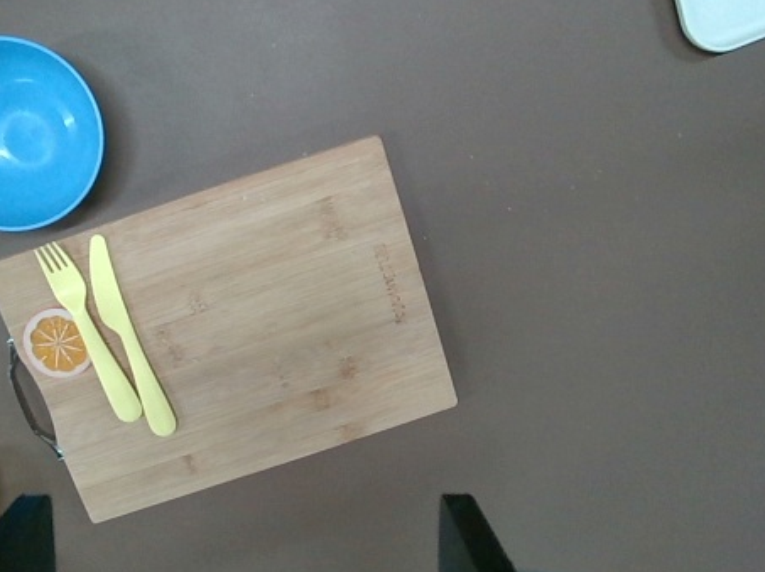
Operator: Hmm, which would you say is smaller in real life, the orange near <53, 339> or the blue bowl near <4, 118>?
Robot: the orange
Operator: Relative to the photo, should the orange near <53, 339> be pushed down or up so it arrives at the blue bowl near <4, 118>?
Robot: up
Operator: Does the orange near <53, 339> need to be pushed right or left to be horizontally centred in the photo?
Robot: right
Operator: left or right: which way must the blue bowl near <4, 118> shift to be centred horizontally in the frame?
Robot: right
